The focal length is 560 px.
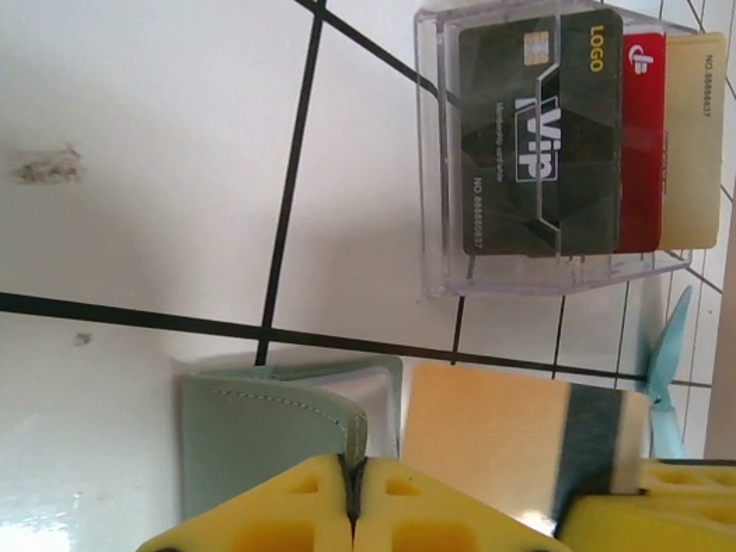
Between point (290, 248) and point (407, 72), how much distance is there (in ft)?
0.274

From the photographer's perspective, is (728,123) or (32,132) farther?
(728,123)

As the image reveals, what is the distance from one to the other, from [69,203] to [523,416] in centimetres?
11.2

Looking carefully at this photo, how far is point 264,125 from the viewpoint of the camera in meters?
0.158

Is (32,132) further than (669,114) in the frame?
No

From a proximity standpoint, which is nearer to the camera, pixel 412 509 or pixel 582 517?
pixel 412 509

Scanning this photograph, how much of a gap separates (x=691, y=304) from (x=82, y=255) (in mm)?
535

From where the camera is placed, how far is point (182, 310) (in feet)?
0.465

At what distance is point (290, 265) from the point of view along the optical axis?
16.7 cm

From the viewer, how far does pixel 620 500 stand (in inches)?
4.76

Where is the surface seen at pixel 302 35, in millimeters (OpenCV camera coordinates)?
(-20, -72, 166)

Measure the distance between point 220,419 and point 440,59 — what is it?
158 mm

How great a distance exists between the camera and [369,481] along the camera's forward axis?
0.081 metres

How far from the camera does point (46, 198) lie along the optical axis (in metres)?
0.117

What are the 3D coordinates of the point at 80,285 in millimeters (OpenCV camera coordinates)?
(-65, 2, 123)

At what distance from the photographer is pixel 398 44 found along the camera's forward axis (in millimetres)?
198

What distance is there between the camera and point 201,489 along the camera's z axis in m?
0.140

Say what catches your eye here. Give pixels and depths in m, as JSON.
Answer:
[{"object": "card holder", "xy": [268, 429], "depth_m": 0.124}, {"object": "tan card", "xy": [488, 422], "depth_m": 0.124}]
